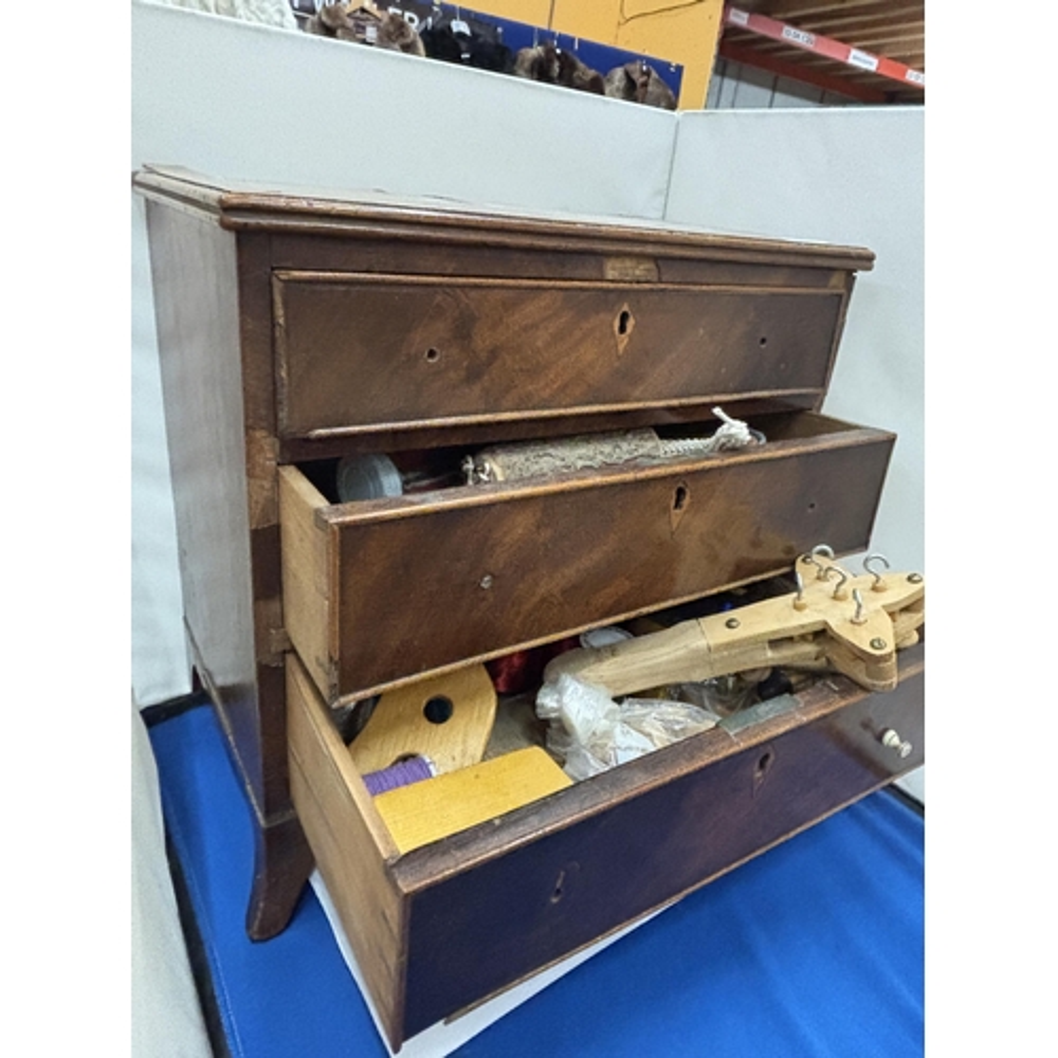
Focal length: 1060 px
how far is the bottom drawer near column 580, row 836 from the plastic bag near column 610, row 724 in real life 15.8 centimeters
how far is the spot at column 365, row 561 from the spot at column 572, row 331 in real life 23.1 centimeters
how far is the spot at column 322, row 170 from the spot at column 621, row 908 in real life 67.6 centimeters
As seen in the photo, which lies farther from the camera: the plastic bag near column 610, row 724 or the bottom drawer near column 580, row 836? The plastic bag
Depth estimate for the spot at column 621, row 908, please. 73.3 centimeters
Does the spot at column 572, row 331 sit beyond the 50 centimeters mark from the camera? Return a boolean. True
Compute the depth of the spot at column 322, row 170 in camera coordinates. 95.4 centimeters
